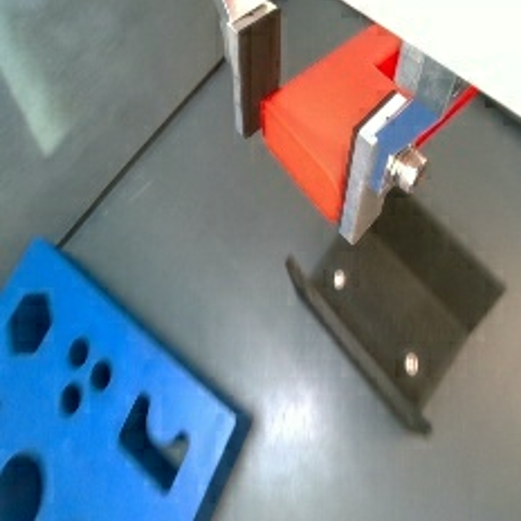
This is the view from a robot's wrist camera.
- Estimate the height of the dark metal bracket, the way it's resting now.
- 65 mm
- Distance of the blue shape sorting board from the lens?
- 262 mm
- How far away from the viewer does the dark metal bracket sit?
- 292 mm
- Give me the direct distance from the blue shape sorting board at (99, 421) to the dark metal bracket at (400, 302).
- 246 mm
